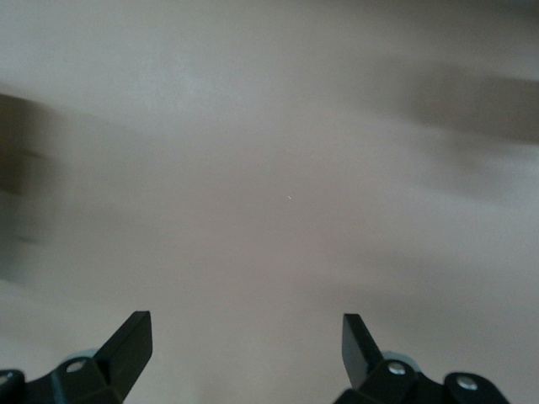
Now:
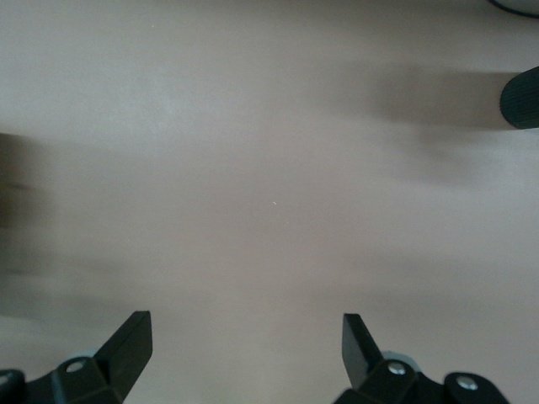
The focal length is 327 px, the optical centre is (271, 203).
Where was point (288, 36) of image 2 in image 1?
[323, 22]
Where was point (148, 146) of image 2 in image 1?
[165, 125]
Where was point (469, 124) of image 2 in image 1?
[506, 135]
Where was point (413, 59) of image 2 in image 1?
[454, 59]
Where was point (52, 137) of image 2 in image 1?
[69, 106]
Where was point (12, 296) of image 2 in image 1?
[17, 263]
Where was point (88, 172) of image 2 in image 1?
[102, 146]
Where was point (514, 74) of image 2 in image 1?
out of view
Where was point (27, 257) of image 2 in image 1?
[34, 226]
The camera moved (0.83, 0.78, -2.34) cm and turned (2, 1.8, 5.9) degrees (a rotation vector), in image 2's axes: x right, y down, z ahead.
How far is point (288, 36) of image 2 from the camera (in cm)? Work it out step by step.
Same point in image 1: (323, 22)
Lens distortion: small
Without the rotation = (323, 22) rotated by (-2, -1.8, -5.9) degrees = (294, 33)
Disparity in x = 294 - 288 = 6 px, too small to triangulate
Estimated depth ≈ 56.1 cm
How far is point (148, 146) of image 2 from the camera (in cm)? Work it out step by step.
Same point in image 1: (165, 125)
Lens distortion: small
Without the rotation = (165, 125) rotated by (-2, -1.8, -5.9) degrees = (147, 148)
Disparity in y = 148 - 146 = 2 px, too small to triangulate
Estimated depth ≈ 59.3 cm
